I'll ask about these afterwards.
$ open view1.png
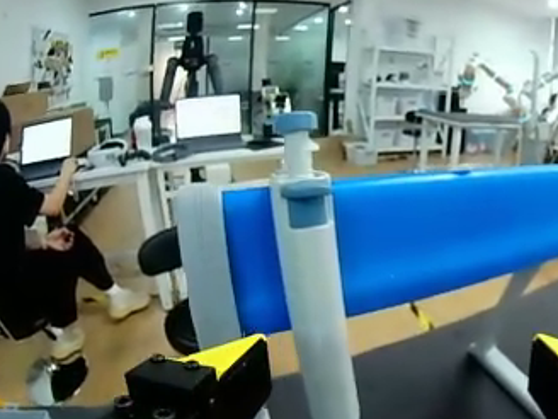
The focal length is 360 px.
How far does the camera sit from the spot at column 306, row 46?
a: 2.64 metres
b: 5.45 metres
b
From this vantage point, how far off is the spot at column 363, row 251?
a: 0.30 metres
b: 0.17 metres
b
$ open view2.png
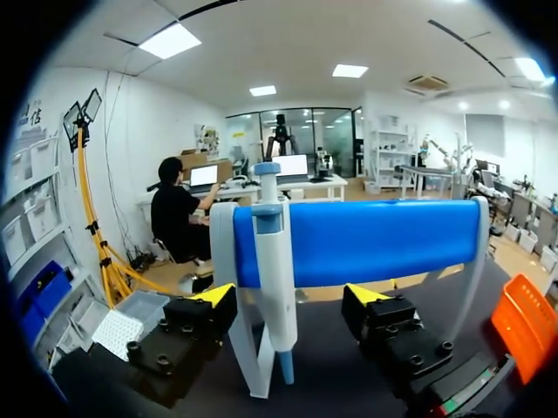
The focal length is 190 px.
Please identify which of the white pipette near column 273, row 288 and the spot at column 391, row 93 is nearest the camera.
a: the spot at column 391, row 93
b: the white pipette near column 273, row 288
b
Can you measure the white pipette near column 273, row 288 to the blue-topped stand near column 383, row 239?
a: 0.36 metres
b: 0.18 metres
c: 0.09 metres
c
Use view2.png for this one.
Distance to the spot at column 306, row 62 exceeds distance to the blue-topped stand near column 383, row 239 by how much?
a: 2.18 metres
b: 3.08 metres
a
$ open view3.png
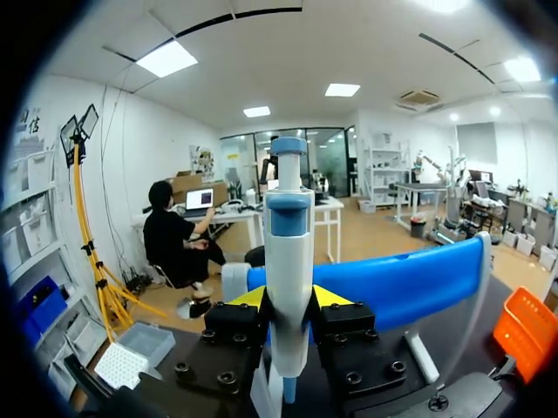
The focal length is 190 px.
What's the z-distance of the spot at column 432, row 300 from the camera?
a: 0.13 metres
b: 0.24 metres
a
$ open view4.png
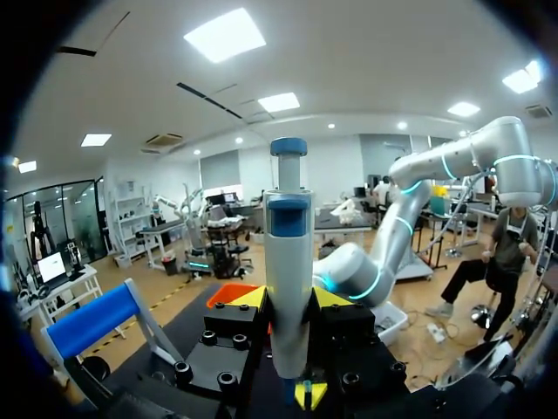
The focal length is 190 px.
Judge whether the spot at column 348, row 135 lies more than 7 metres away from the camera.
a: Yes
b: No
b
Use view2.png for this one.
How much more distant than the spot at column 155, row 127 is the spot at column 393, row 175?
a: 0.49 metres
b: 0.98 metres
b
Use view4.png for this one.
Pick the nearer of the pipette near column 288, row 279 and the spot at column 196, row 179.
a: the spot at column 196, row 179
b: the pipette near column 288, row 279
b
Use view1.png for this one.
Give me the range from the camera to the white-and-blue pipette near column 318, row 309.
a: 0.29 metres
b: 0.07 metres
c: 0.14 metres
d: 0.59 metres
c
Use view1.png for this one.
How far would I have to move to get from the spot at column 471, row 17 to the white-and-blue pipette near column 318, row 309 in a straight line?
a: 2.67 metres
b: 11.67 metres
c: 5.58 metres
c
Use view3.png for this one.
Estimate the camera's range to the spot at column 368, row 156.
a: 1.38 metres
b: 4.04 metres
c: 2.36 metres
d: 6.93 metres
b
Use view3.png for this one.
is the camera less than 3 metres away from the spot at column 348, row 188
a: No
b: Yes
a
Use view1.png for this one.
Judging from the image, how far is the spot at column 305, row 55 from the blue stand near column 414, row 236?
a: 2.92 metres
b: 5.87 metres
b
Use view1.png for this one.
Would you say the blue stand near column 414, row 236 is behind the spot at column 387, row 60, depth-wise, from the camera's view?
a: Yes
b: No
b
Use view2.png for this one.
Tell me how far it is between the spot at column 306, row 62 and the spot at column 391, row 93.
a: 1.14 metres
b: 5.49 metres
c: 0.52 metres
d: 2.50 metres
d
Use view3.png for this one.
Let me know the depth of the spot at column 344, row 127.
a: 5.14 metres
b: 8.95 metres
a
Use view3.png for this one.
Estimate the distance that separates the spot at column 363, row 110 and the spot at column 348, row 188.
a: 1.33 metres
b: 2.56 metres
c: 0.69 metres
b
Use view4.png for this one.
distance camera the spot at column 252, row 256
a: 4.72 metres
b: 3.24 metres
b
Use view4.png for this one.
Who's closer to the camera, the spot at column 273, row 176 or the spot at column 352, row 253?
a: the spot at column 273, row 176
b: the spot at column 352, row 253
b
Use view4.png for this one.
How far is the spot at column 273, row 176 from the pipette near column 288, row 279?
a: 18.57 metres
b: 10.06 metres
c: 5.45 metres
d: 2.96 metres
c
